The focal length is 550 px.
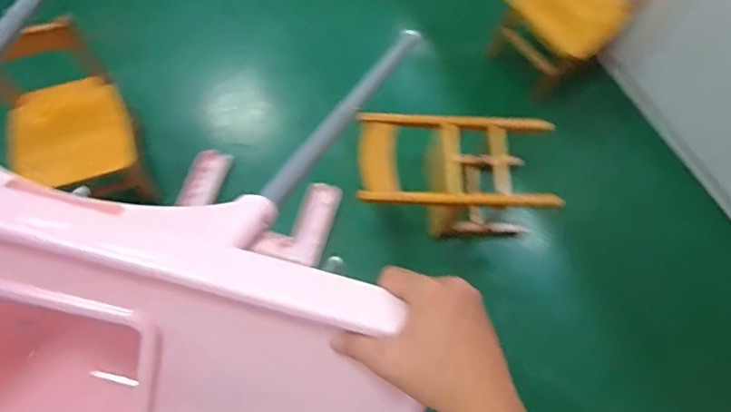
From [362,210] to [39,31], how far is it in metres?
0.97

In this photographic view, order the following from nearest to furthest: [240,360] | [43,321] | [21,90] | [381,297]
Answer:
1. [381,297]
2. [240,360]
3. [43,321]
4. [21,90]

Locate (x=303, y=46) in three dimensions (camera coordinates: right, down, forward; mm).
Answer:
(-228, -585, 2031)

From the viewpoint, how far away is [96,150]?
4.984 feet

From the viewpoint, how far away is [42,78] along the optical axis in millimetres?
1474

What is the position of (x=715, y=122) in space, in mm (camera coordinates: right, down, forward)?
(1068, -256, 1687)

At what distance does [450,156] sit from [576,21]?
0.55 m

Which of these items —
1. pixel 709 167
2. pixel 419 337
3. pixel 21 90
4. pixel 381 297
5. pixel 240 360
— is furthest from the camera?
pixel 709 167

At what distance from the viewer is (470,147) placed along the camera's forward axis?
1551mm

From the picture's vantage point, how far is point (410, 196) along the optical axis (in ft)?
4.58

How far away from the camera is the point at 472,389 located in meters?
0.37

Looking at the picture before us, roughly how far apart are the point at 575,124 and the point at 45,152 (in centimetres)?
184.7

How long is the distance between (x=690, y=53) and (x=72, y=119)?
1.82 meters

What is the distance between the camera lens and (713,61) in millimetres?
1657

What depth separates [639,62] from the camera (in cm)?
185.1

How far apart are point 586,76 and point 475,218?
0.78 m

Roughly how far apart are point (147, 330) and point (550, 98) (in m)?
1.96

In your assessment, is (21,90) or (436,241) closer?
(21,90)

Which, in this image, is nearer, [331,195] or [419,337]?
[419,337]

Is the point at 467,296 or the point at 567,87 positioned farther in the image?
the point at 567,87

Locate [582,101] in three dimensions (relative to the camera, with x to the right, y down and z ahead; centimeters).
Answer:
(83.1, -40.1, 211.4)

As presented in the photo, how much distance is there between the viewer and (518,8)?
5.450 feet

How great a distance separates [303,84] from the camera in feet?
6.60
